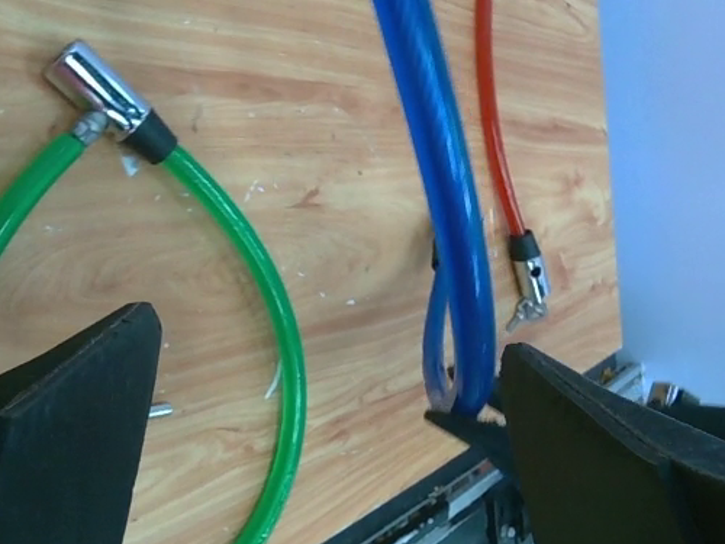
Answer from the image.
Query: I need the actual distance from the surface at x=400, y=347 to the surface at x=509, y=110, not the on-screen one. (Unit: inches) Answer in JSON.
Result: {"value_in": 10.0}
Query: How far back from the lens is the surface at x=509, y=110 in inches? Answer in JSON.
Result: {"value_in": 22.1}
Query: What's the length of the vector from the surface at x=628, y=418 to the surface at x=48, y=229 in inches? Answer in JSON.
Result: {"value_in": 9.2}
Query: checking depth order, the surface at x=592, y=322 or the surface at x=48, y=229 nearer the camera? Answer in JSON.
Result: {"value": "surface at x=48, y=229"}
Query: camera distance: the surface at x=400, y=347 less than the surface at x=590, y=139? Answer in JSON.
Result: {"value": true}
Query: Can you tell how far the surface at x=83, y=314 is from the camera in inches? Answer in JSON.
Result: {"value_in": 10.3}
